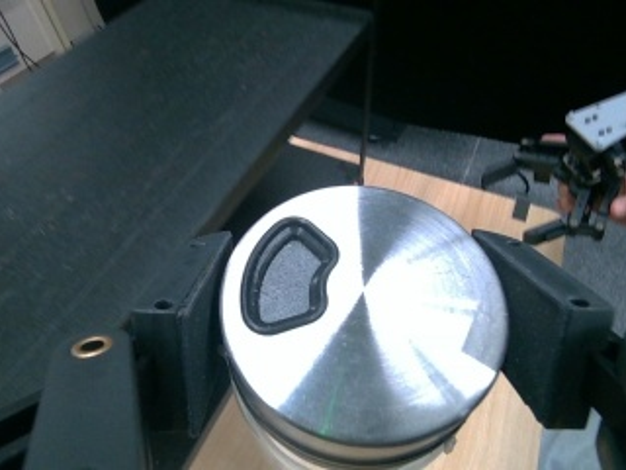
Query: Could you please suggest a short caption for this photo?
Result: Gripper holding a metal-topped container
Query: Given the lid near column 362, row 324 and the surface at column 601, row 253, return the one farther from the camera. Tell me briefly.
Result: The more distant is the surface at column 601, row 253.
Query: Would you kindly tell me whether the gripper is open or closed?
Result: Partly open, around an object
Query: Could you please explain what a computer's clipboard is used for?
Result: It temporarily holds copied or cut data so that it can be pasted elsewhere.
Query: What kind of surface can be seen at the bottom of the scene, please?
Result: A light wood-look surface
